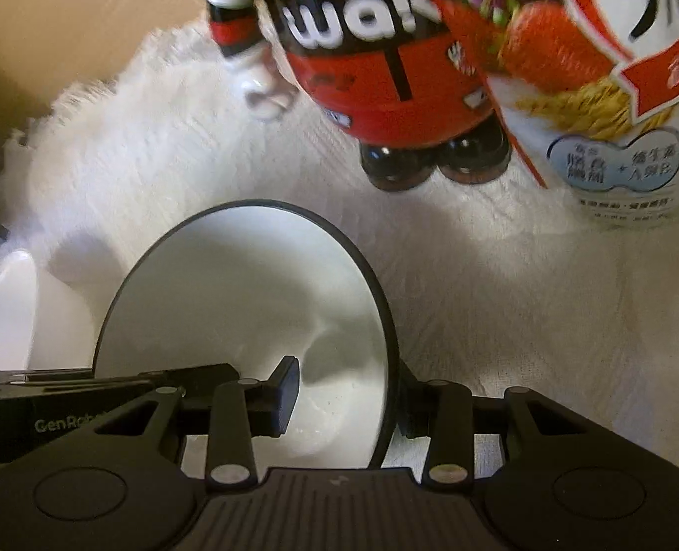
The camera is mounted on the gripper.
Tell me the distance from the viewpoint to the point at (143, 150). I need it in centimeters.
24.4 cm
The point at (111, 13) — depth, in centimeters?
19.0 cm
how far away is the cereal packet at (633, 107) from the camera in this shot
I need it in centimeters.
8.4 cm
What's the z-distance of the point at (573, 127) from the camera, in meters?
0.101 m
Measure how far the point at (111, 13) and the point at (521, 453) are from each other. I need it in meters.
0.342 m
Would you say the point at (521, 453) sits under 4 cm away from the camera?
no
